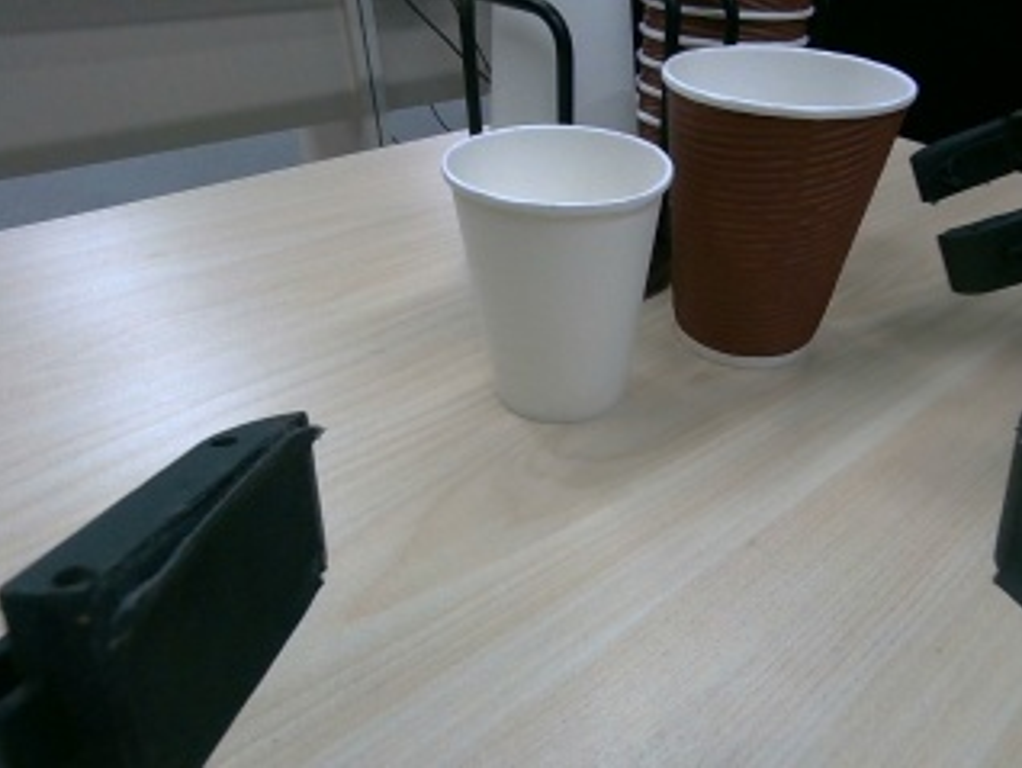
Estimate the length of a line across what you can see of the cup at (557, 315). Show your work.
True size ≈ 10.8 cm
Edges: (557, 126), (557, 419)
Size in pixels = 419 − 126 = 293 px
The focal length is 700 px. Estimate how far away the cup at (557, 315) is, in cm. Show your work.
Distance = focal length × true size / size in pixels = 700 × 10.8 / 293 = 25.8 cm
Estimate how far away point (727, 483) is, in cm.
23.9
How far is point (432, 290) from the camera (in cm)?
33.8
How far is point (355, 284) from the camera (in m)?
0.340
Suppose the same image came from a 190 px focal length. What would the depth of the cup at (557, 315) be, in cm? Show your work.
Distance = focal length × true size / size in pixels = 190 × 10.8 / 293 = 7.0 cm
